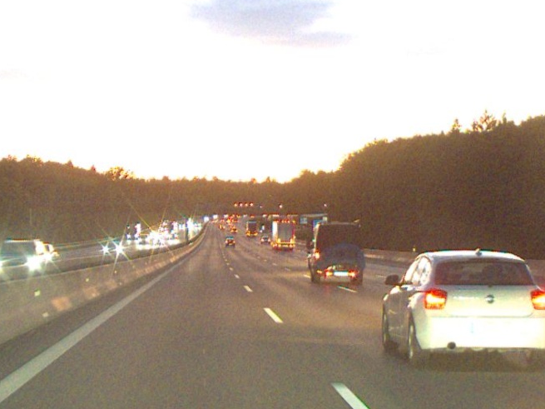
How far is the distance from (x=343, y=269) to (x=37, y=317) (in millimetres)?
28433

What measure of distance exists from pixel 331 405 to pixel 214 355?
18.3 feet

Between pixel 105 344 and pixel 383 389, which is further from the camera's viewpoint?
pixel 105 344

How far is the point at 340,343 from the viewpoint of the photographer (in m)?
19.7

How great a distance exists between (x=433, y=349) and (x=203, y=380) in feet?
9.91

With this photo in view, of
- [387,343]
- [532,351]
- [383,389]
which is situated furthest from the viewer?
[387,343]

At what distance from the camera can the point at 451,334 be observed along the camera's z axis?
1543 centimetres

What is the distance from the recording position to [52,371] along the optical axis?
15466mm

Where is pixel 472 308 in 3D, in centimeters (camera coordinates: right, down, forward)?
(228, 113, 1538)

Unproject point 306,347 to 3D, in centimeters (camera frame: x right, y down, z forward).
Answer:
(48, 195, 1912)

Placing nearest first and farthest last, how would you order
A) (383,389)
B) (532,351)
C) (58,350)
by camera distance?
(383,389), (532,351), (58,350)

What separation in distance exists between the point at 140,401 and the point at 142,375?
2467 mm

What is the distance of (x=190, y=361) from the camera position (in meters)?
16.8

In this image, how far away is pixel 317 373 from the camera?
50.2ft

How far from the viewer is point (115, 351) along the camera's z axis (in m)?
18.3

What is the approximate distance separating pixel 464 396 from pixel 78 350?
6.77 m

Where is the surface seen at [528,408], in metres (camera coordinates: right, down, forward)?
(2.35, 1.78, 12.36)

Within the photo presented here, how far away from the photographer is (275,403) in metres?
12.5

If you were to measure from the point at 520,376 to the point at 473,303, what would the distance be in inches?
39.5

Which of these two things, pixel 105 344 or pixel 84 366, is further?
pixel 105 344

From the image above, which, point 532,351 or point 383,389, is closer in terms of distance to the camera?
point 383,389

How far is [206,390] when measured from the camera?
44.6 ft

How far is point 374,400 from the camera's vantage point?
1295 cm
